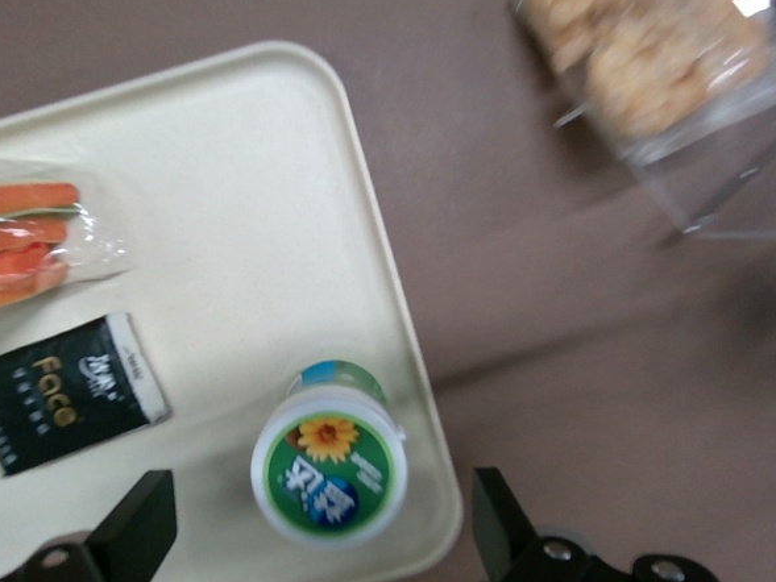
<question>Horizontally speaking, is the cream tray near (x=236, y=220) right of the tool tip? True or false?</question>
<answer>False</answer>
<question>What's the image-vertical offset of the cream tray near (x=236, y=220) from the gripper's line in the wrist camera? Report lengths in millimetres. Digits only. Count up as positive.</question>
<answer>+79</answer>
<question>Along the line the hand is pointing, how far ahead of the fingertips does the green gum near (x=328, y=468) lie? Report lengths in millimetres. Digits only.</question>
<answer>18</answer>
